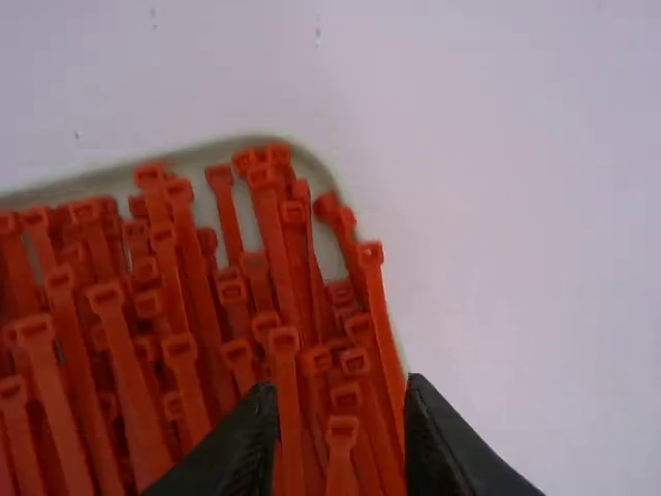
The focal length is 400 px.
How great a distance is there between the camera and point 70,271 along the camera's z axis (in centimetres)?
12.3

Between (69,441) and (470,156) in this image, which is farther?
(470,156)

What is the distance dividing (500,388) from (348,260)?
0.241ft

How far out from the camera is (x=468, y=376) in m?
0.15

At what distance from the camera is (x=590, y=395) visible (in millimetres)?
150

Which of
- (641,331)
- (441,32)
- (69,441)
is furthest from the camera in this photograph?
(441,32)

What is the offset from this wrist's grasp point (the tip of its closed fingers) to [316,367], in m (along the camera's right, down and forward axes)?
(-0.007, 0.001, 0.028)

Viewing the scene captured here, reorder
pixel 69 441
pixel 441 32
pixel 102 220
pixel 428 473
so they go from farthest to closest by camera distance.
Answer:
pixel 441 32
pixel 102 220
pixel 69 441
pixel 428 473

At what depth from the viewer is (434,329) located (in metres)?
0.15

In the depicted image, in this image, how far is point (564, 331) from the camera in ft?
0.51

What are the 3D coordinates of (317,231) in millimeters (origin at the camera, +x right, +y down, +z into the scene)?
(-8, -7, 149)

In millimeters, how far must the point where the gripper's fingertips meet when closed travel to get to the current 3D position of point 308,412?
35

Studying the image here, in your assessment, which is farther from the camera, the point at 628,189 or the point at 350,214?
the point at 628,189

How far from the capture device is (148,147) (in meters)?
0.15

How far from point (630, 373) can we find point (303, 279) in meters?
0.13

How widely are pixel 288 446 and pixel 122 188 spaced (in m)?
0.10

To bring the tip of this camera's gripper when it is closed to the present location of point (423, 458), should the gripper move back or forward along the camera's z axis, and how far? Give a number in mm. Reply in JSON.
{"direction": "back", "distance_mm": 18}

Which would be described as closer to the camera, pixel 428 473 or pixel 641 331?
pixel 428 473

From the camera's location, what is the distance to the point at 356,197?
0.522 feet

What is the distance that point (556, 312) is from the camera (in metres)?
0.16

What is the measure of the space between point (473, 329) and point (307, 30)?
0.14 m

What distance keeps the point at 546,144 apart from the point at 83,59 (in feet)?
0.65

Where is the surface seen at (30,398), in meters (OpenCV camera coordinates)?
(-0.087, 0.041, 0.113)

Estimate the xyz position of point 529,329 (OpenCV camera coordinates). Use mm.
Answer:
(73, 30, 154)

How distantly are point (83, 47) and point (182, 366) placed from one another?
0.456ft

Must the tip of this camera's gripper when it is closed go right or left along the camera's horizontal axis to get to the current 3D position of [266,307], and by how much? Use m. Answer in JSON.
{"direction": "left", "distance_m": 0.024}

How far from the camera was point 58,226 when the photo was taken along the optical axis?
13.3 centimetres
